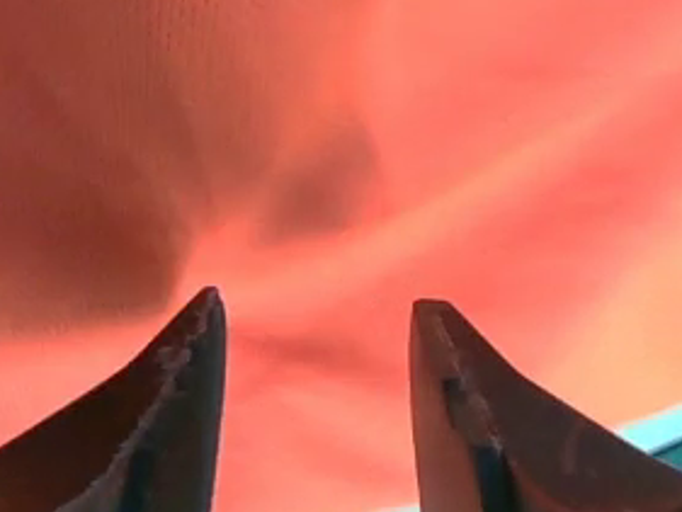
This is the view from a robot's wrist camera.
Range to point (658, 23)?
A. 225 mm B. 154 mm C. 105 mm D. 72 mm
B
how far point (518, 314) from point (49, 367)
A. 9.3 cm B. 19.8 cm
A
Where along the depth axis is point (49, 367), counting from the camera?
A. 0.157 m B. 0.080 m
A
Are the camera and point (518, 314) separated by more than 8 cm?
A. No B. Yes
B
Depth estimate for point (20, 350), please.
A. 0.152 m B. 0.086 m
A
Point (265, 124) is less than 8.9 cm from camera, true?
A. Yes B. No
B
